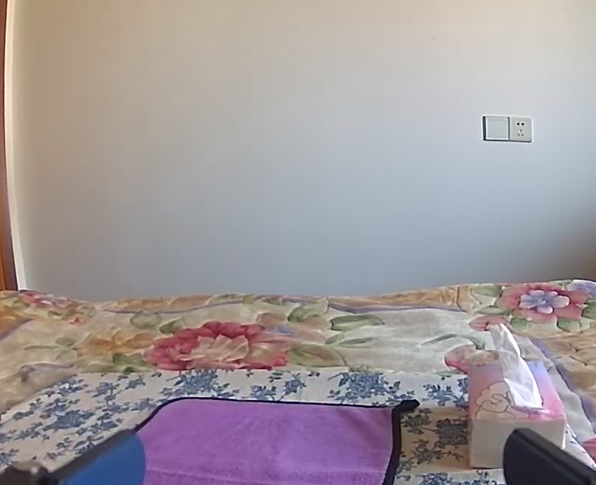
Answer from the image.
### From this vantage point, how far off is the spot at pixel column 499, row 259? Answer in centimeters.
I'd estimate 180 centimeters.

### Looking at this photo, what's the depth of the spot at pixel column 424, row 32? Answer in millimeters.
It's roughly 1745 millimeters from the lens.

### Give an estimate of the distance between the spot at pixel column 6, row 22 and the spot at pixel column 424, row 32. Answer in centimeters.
Just about 169 centimeters.

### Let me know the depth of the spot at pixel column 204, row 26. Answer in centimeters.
Looks like 186 centimeters.

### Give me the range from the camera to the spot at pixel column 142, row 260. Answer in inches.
80 inches or so.

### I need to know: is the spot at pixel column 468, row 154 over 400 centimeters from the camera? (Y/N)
N.

